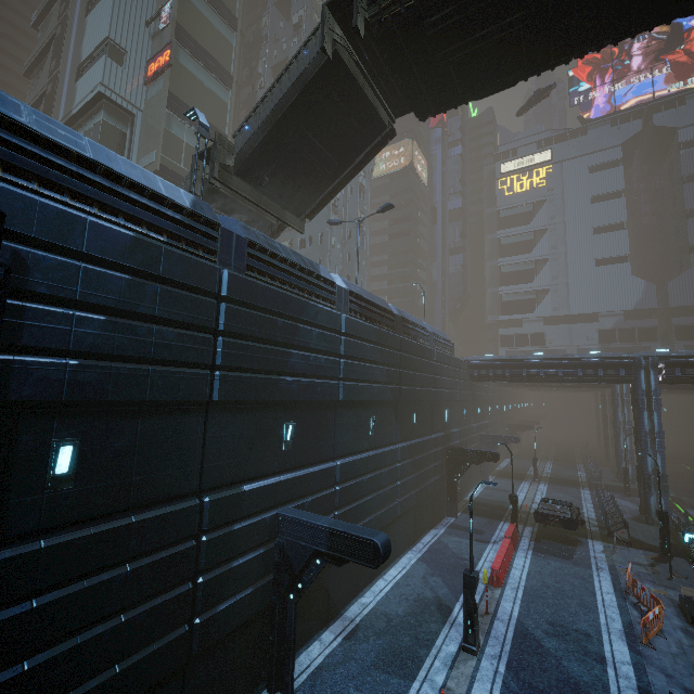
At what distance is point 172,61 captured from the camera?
25781mm

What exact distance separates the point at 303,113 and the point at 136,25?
85.1 feet

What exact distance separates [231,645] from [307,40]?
64.6ft

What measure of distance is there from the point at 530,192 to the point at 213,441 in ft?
262

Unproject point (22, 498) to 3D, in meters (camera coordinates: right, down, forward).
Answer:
(-5.56, 2.59, 5.94)

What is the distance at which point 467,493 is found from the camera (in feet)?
102

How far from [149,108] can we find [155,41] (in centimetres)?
608

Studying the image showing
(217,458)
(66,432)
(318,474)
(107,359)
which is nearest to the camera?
(66,432)

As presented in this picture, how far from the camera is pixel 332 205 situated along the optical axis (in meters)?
39.8

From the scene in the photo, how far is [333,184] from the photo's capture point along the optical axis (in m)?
16.8

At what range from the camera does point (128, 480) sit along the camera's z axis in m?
7.38

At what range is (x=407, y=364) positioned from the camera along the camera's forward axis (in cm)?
2008

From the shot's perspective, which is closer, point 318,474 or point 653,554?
point 318,474

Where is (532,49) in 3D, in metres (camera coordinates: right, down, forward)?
(6.19, -9.91, 11.55)

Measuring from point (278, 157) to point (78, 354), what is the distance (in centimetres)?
1147

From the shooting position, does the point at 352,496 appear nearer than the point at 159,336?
No

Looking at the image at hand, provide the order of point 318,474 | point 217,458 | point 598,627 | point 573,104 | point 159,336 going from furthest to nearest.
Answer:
1. point 573,104
2. point 598,627
3. point 318,474
4. point 217,458
5. point 159,336

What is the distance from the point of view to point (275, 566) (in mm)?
10406

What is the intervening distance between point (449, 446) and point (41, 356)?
2472 cm

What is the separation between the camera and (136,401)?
7.41m

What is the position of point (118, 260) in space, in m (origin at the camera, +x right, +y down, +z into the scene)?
(-4.73, -1.79, 7.20)

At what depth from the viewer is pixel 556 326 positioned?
2520 inches
